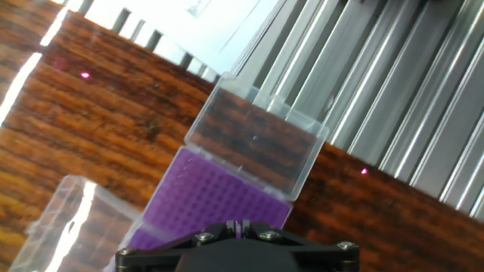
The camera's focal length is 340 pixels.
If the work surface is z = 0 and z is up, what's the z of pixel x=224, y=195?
Around 4.4 cm.
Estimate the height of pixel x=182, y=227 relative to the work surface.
Around 4.4 cm.
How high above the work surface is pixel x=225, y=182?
Around 4.3 cm.
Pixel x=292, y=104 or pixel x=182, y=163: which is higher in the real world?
Pixel x=182, y=163.
